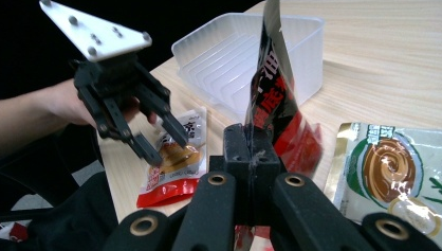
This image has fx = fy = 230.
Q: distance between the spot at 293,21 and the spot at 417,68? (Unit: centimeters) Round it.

16 centimetres.

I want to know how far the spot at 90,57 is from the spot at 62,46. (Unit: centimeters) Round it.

91 centimetres.

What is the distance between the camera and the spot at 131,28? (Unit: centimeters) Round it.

101 centimetres.

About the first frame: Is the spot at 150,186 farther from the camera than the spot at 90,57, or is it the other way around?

The spot at 150,186.

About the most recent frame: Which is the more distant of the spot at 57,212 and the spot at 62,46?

The spot at 62,46.

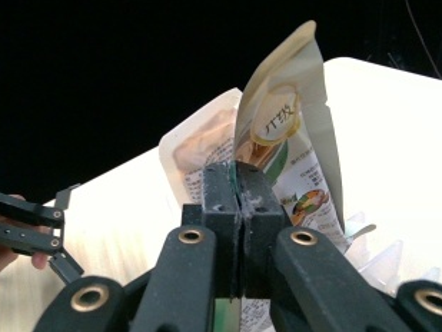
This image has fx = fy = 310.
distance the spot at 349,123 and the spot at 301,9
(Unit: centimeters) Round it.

83 centimetres.

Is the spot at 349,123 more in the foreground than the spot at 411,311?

No.

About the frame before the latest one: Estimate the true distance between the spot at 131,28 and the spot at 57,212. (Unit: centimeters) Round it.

85 centimetres.

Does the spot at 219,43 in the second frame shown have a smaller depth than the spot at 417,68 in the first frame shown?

No.

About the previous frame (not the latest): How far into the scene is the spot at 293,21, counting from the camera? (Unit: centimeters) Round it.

30 centimetres.

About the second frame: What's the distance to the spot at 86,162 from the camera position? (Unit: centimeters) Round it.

95 centimetres.

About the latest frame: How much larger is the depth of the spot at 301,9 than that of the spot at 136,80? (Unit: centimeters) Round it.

16 centimetres.

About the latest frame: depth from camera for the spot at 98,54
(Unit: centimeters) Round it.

83 centimetres.

